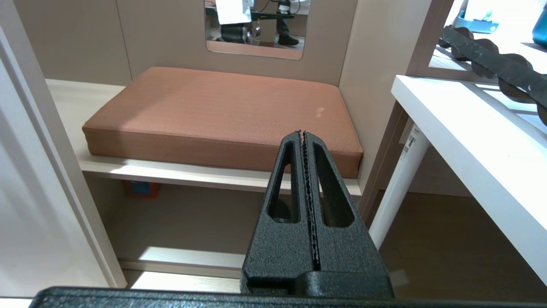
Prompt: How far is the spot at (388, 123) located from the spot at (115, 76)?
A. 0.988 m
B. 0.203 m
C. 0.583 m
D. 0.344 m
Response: A. 0.988 m

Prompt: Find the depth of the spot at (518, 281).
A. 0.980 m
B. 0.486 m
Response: A. 0.980 m

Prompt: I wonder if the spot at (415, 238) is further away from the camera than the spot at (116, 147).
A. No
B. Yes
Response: B. Yes

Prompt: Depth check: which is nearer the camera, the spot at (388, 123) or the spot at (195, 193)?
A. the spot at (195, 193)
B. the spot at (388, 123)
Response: B. the spot at (388, 123)

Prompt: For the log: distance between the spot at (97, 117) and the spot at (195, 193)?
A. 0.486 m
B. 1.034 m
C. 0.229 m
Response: A. 0.486 m

